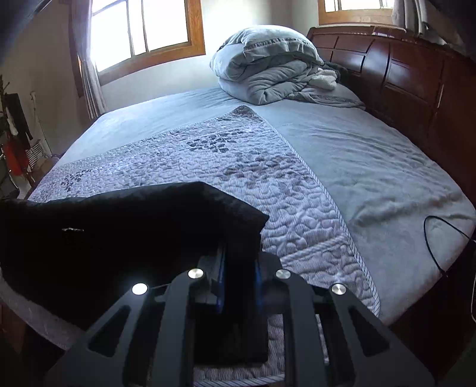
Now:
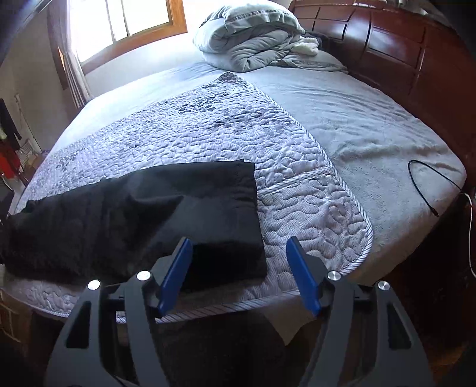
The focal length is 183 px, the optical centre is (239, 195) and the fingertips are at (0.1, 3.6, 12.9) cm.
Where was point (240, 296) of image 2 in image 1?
[239, 375]
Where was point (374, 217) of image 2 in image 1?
[383, 292]
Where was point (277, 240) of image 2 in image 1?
[281, 322]
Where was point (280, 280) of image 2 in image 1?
[279, 363]
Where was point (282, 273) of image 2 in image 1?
[282, 357]
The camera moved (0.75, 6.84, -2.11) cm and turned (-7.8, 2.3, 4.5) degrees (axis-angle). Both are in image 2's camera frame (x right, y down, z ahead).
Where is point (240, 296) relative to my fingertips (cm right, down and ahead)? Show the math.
Same point in image 1: (239, 375)
Lens distortion: too large to triangulate
Estimated depth ≈ 16.9 cm
Right of the camera ≈ 0.1 cm
Down from the camera ≈ 10.5 cm
From the fingertips = (right, down, depth) - fingertips = (0.1, 10.5, 16.9) - (0.1, 3.6, 12.9) = (0.0, 6.9, 4.0) cm
Between the fingers? no
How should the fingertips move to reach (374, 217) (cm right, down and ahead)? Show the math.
Same point in image 1: (383, 292)
Lens distortion: too large to triangulate
Estimated depth ≈ 22.9 cm
Right of the camera ≈ 21.4 cm
Down from the camera ≈ 3.5 cm
From the fingertips = (right, down, depth) - fingertips = (21.4, 3.5, 22.9) - (0.1, 3.6, 12.9) = (21.3, -0.1, 10.0) cm
Between the fingers? no
